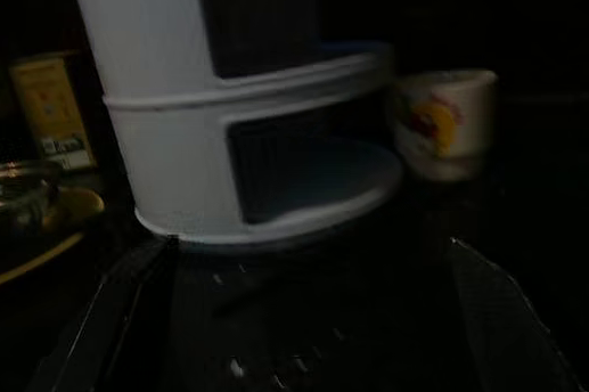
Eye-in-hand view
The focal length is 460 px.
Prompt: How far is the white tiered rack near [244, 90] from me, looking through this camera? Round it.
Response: around 29 cm

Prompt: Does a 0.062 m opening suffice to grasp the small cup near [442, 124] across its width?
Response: no

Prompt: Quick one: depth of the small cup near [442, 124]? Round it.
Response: around 37 cm

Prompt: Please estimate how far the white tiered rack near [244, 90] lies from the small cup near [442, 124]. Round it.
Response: around 18 cm

